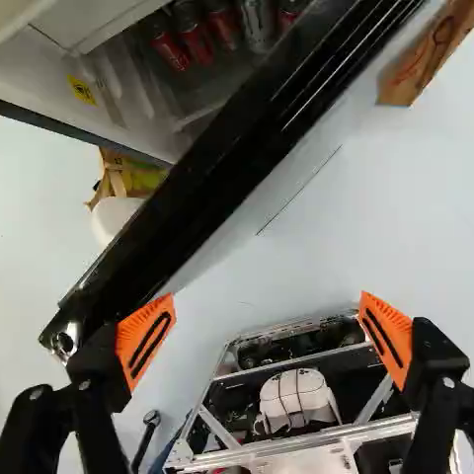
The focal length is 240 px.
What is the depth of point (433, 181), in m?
0.859
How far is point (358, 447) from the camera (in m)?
0.455
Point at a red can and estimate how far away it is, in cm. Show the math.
Pixel: (194, 34)
Endpoints: (181, 38), (203, 28)
Apparent size = sqrt((203 - 181)**2 + (38 - 28)**2) = 24 px
Physical size ~ 4.2 cm
Distance = focal length * physical size / apparent size = 240 * 4.2 / 24 = 42.0 cm
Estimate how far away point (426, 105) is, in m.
0.825
